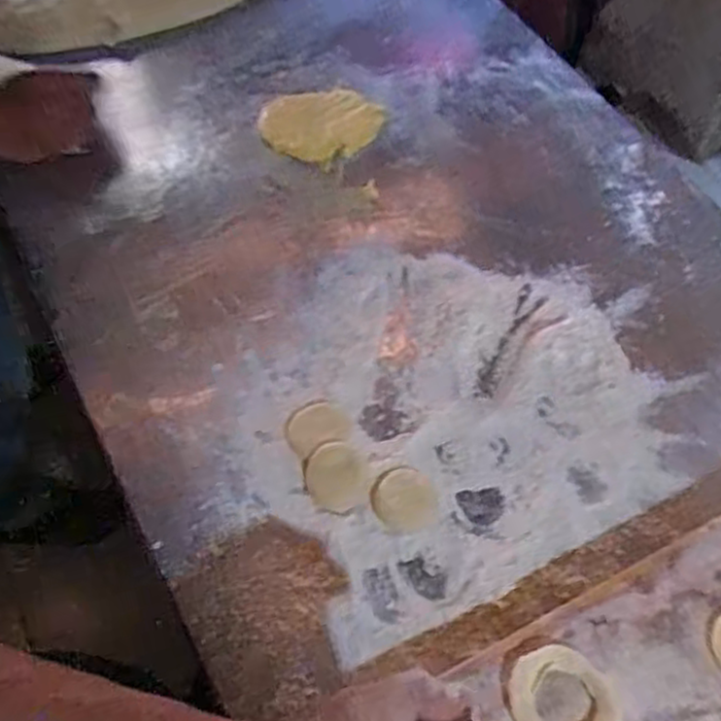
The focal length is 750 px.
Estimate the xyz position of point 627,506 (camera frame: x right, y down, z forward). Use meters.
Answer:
(0.213, 0.117, 0.596)

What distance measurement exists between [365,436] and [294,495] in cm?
7.5

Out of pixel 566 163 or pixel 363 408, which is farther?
pixel 566 163

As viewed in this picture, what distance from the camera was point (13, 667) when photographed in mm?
387

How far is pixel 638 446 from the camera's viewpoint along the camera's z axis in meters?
0.62

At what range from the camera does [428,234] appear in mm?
727

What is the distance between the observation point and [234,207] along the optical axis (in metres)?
0.75

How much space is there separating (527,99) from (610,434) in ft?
1.37

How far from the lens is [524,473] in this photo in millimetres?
605

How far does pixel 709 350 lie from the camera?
0.68 metres

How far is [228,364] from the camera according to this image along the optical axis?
0.65 metres

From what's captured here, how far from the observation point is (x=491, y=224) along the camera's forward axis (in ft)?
2.45

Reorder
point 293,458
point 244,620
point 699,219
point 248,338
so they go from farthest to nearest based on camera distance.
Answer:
point 699,219 > point 248,338 > point 293,458 > point 244,620

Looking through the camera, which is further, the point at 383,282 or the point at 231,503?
the point at 383,282

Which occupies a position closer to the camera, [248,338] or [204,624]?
[204,624]

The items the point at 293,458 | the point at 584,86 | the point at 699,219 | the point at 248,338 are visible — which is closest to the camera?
the point at 293,458

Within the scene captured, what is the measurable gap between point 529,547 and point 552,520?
31 millimetres

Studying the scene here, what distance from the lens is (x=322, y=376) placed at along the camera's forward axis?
2.110ft

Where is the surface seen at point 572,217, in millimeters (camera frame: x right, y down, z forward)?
(215, -145, 756)

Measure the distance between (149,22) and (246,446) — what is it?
601 mm

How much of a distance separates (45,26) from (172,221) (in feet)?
1.19

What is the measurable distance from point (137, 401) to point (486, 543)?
31.0 cm

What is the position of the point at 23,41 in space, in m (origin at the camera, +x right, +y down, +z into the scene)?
(-0.415, -0.393, 0.921)
